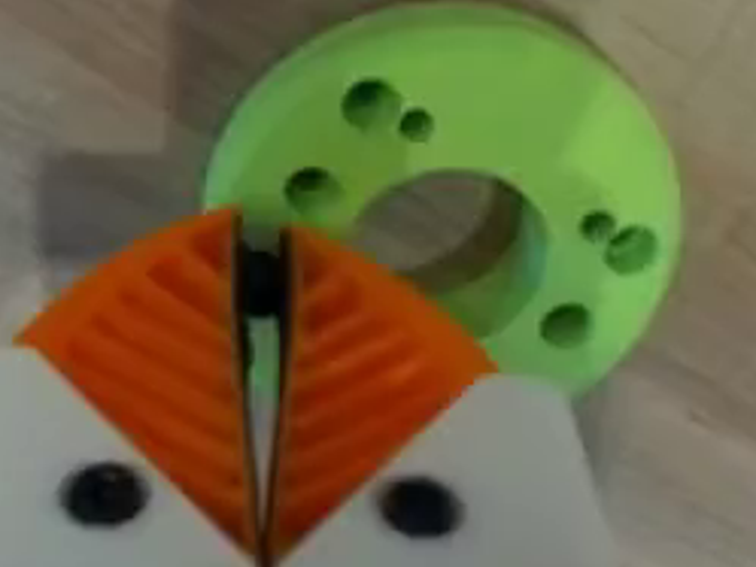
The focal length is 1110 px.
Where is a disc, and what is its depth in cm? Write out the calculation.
Location: (535, 183)
Edge pixels: (280, 60), (672, 274)
Apparent span = √((672 - 280)² + (274 - 60)²) = 447 px
Physical span ≈ 8.1 cm
Distance from the camera = focal length · physical span / apparent span = 1110 · 8.1 / 447 = 20.1 cm
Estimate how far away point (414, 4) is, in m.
0.20
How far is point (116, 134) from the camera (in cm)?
21.0
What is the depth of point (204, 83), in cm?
20.7
